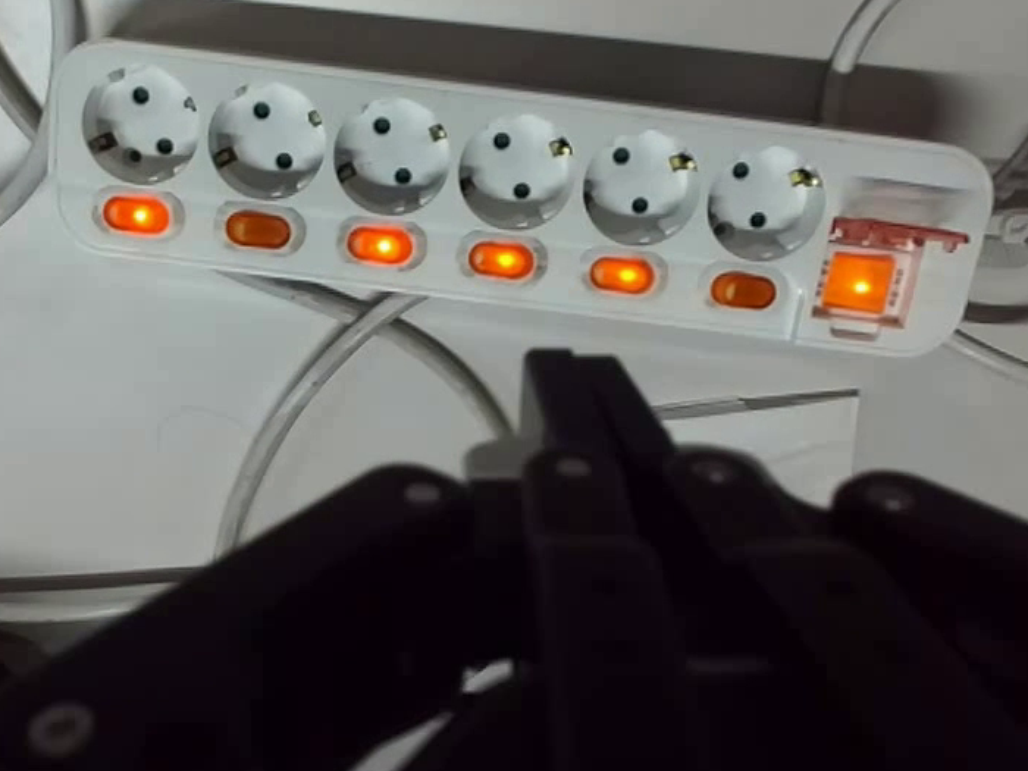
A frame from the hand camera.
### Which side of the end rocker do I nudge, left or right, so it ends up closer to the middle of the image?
Left

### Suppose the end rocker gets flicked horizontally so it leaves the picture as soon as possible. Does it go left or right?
Left

